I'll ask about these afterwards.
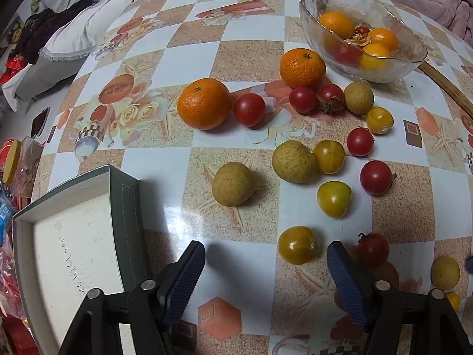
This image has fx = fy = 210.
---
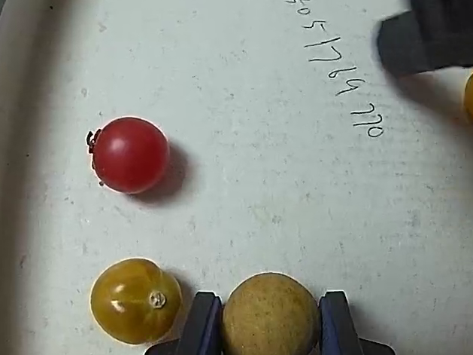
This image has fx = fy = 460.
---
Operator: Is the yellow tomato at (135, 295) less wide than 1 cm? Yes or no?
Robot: No
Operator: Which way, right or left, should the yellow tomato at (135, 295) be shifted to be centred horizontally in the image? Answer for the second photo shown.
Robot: Right
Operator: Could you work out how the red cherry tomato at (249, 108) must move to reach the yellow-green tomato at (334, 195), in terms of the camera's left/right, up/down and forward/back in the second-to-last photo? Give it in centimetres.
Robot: 5.1 cm to the right, 5.8 cm down, 1.6 cm back
